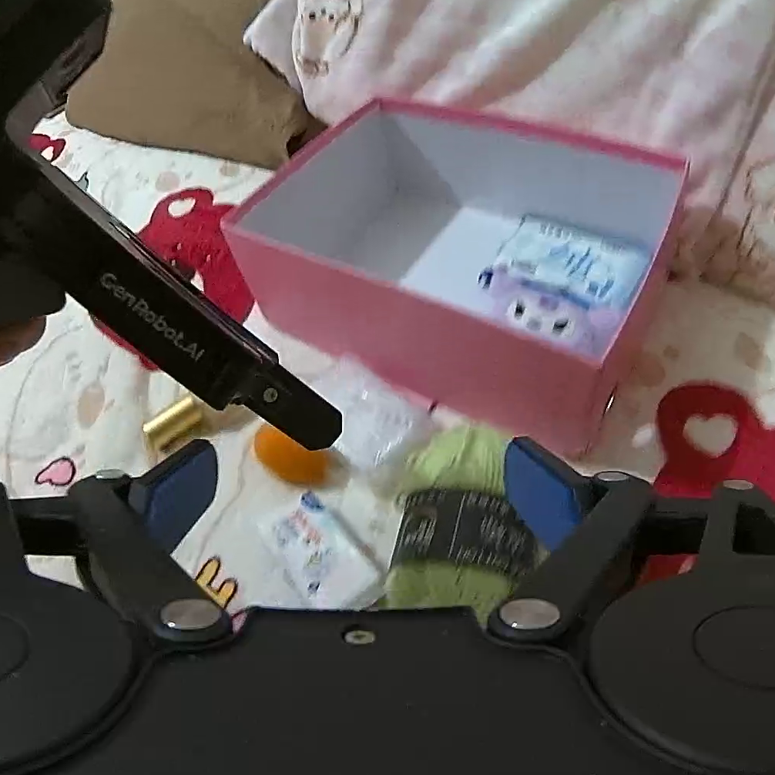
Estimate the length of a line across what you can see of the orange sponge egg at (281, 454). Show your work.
True size ≈ 5.3 cm
Edges: (253, 441), (326, 475)
Size in the image = sqrt((326 - 253)^2 + (475 - 441)^2) = 81 px
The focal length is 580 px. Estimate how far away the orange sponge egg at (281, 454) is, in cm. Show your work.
Distance from the camera = focal length * true size / size in the image = 580 * 5.3 / 81 = 38.0 cm
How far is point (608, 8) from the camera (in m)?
0.37
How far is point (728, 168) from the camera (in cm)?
35.6
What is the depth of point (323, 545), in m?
0.32
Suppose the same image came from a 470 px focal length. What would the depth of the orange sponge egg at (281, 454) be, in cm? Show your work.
Distance from the camera = focal length * true size / size in the image = 470 * 5.3 / 81 = 30.8 cm
